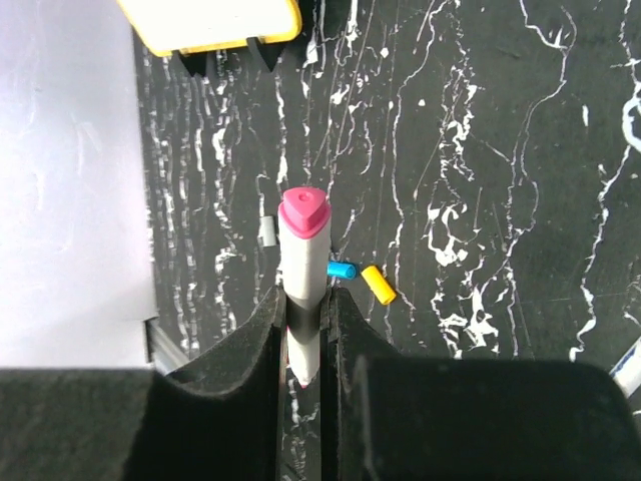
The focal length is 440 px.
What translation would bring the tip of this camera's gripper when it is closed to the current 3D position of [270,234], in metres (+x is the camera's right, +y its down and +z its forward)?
(-0.046, -0.024, 0.292)

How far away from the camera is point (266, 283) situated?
1.564 ft

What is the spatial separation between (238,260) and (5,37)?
42.9cm

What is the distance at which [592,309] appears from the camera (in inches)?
8.87

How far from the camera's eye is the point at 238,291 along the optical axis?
0.530 meters

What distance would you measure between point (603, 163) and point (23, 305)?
2.535 ft

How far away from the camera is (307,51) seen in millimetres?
362

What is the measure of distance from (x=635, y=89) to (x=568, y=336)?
0.130 meters

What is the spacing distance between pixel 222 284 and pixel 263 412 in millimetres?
509

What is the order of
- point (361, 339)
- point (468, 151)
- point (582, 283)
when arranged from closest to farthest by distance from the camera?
point (361, 339)
point (582, 283)
point (468, 151)

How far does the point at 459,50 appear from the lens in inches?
10.20

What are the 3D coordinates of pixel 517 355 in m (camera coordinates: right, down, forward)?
(0.122, 0.071, 0.263)

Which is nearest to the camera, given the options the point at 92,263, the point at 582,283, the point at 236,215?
the point at 582,283

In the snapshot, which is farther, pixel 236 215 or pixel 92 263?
pixel 92 263

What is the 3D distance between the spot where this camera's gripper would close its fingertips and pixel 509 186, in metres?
0.159

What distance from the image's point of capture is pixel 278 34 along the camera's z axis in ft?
1.109

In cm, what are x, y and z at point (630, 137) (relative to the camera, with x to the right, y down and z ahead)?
(14.7, -4.9, 20.0)

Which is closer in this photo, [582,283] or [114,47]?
[582,283]

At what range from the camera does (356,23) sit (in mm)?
316

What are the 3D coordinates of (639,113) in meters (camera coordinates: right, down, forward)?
(0.148, -0.059, 0.195)

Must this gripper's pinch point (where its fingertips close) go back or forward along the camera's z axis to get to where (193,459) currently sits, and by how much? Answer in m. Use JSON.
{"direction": "back", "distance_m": 0.107}

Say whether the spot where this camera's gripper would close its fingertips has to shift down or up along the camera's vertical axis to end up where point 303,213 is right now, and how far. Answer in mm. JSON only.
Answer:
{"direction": "up", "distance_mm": 25}

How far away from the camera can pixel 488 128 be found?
253 mm

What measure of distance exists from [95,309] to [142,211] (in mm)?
185

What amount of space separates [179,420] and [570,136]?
0.240 metres

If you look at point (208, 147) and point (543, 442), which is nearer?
point (543, 442)

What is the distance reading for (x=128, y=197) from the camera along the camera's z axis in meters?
0.730
